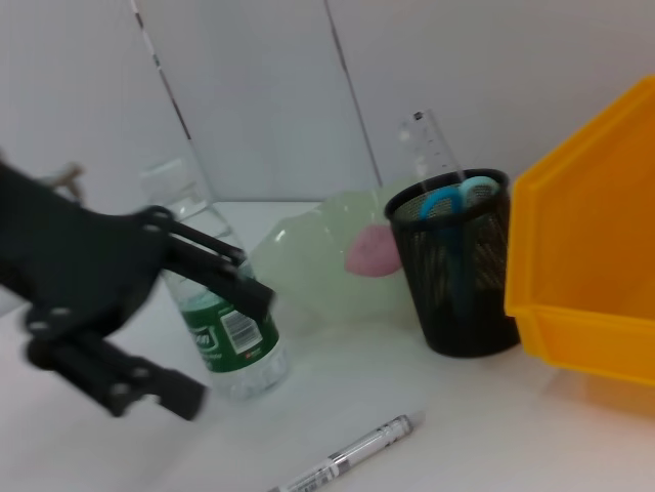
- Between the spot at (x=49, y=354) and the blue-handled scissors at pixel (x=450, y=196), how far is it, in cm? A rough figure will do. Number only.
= 23
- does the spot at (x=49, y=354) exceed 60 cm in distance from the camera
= No.
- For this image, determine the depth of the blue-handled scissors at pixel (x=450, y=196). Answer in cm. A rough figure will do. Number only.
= 37
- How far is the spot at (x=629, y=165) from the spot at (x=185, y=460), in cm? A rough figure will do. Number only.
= 35
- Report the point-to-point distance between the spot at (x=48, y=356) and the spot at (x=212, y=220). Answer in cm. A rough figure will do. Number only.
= 16
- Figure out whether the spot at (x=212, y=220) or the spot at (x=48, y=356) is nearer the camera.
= spot at (x=48, y=356)
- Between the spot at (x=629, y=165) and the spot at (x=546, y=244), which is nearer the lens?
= spot at (x=546, y=244)
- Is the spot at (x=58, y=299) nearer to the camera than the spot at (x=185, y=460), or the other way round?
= spot at (x=58, y=299)
